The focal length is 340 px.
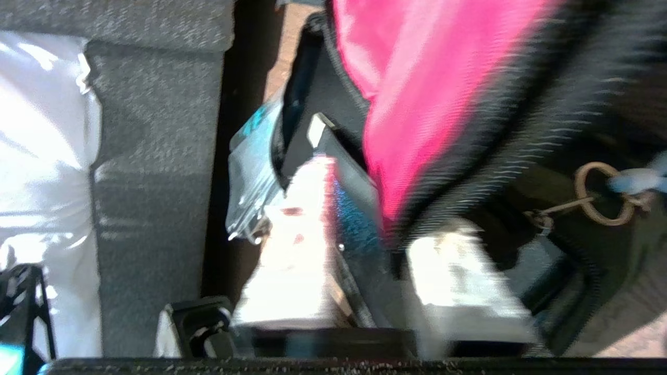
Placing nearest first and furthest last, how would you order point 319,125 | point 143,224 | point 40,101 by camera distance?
point 319,125 < point 40,101 < point 143,224

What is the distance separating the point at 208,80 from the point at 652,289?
0.68 meters

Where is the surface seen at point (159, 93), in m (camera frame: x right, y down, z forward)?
(-0.315, -0.171, 0.598)

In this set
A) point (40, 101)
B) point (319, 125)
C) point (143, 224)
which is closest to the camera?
point (319, 125)

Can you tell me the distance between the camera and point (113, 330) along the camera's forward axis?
29.41 inches

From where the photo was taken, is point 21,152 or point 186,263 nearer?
point 21,152

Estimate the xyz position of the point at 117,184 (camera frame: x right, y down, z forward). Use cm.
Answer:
(-40.7, -1.0, 62.3)

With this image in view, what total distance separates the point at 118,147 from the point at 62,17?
0.21m

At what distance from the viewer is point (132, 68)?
0.56 metres

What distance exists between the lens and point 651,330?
26.8 centimetres

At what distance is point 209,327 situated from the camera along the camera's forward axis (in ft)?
1.41

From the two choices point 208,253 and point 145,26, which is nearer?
point 145,26

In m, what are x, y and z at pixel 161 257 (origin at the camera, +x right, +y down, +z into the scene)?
(-0.386, 0.152, 0.742)

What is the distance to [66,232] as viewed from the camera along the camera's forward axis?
1.990ft

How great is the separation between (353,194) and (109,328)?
775 millimetres

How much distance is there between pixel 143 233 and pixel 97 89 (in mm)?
295

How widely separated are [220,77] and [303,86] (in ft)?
1.23

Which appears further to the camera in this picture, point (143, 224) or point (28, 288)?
point (143, 224)

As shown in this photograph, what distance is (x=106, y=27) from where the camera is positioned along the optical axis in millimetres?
491

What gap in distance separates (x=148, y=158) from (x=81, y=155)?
103mm

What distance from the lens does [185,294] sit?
82.9 cm

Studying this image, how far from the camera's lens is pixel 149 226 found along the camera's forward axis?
69.6cm

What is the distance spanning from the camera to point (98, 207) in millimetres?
621
